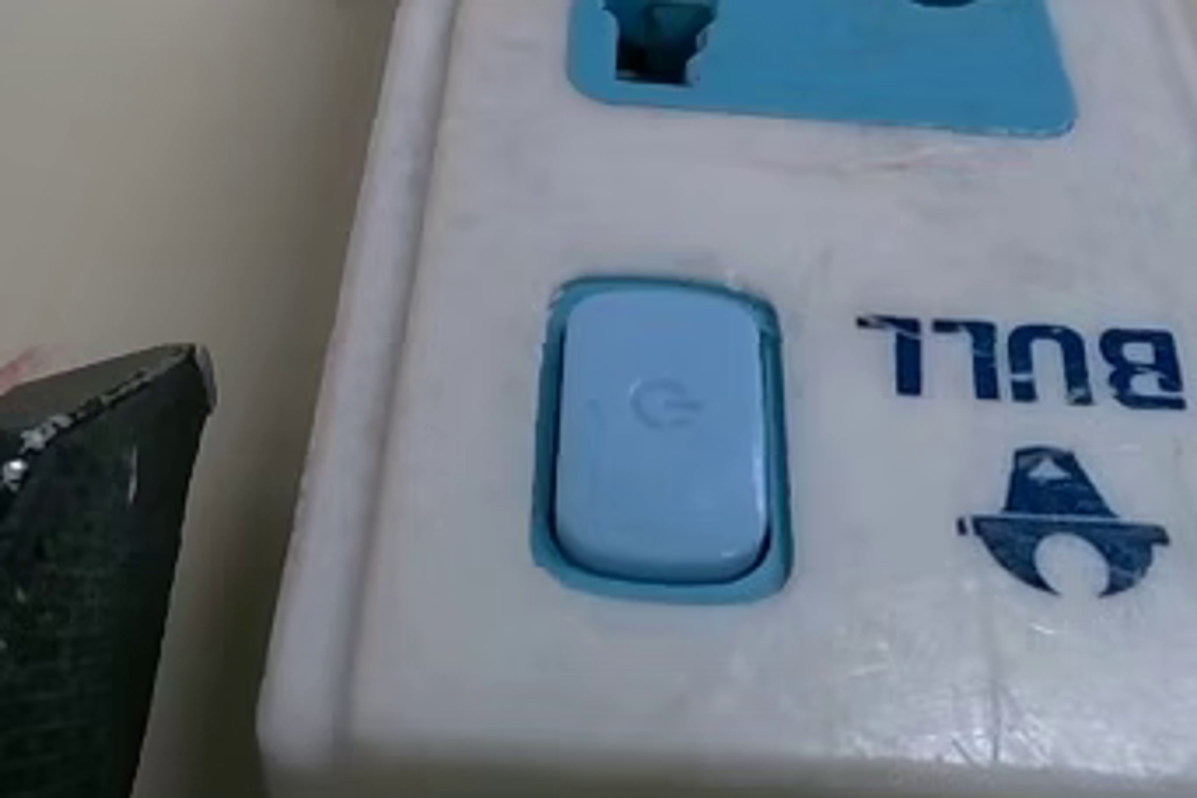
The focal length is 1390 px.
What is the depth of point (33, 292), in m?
0.118
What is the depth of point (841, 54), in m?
0.094
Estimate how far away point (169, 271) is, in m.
0.121
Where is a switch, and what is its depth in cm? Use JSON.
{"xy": [659, 435], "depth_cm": 7.1}
